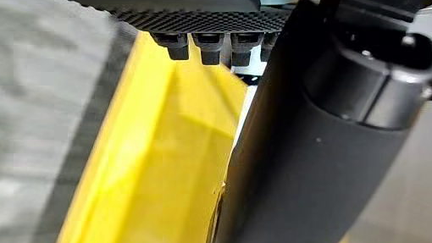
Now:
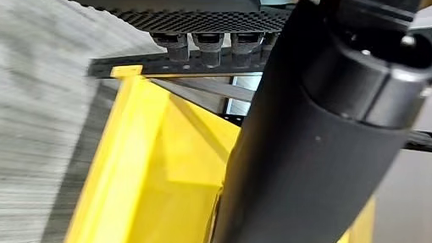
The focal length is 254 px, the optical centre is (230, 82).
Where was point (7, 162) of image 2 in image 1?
[39, 82]
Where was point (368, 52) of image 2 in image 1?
on the gripper
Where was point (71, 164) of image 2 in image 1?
[93, 95]
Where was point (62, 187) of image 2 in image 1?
[84, 114]
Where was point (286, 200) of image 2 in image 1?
on the gripper
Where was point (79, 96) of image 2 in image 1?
[101, 35]
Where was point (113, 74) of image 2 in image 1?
hidden
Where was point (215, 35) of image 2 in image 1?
on the gripper
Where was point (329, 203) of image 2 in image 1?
on the gripper
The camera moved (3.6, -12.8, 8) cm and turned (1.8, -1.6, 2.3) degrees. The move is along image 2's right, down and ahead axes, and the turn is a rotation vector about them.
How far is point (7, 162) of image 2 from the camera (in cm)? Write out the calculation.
Match in image 1: (39, 82)
Lens distortion: small
Corrected for the turn = (39, 82) rotated by (-1.8, 1.6, -2.3) degrees = (50, 97)
Parallax in y = 97 - 162 = -65 px
Pixels from centre = 97 - 82 = 15 px
Depth = (focal length * move down - pixels from centre * move ahead) / parallax = (254 * (-12.8) - 15 * 8) / (-65) = (-3251.2 - 120) / (-65) = -3371.2 / (-65) = 51.9 cm
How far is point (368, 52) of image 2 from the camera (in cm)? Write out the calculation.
Match in image 1: it moves with the camera, so can't triangulate
Estimated depth ≈ 5.0 cm
